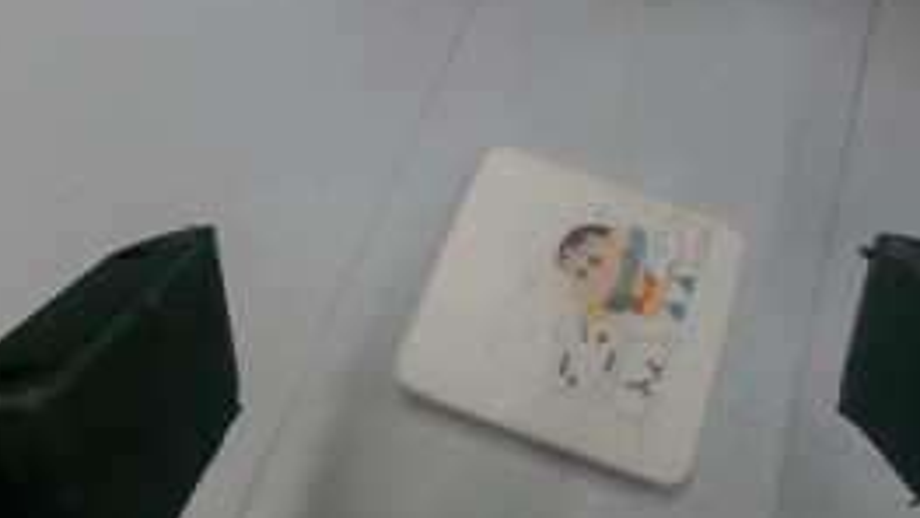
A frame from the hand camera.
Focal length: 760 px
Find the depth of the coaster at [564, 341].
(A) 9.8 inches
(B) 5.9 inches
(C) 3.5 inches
B

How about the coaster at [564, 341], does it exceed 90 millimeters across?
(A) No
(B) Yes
A

